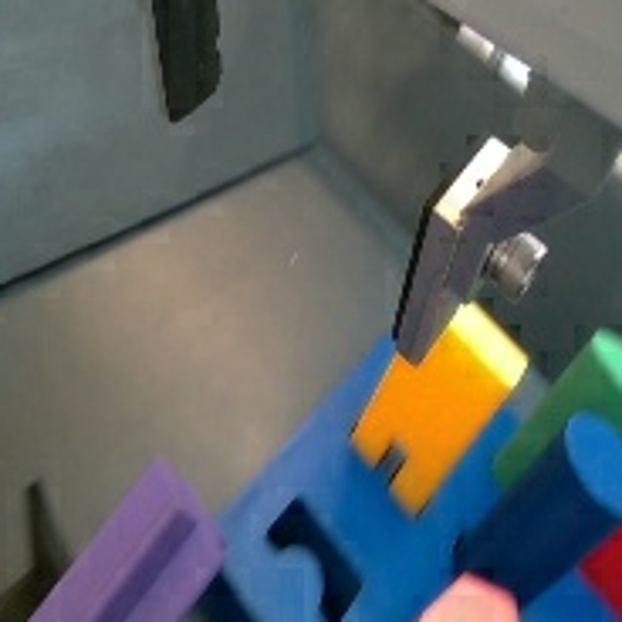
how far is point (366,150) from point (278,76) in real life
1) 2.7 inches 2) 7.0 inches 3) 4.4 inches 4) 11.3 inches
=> 3)
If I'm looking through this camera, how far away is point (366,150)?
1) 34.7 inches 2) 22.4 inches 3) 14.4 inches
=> 2)
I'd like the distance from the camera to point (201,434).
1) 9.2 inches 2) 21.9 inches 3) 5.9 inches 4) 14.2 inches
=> 4)
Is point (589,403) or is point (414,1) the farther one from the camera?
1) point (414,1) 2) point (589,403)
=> 1)
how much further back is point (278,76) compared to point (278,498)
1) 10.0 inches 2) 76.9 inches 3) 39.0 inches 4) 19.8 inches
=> 1)
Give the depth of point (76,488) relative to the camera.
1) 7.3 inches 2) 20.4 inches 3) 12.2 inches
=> 3)
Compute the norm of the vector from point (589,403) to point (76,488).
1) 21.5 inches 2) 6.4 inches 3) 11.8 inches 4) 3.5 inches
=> 3)
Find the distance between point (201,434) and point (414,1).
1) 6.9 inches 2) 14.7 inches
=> 2)
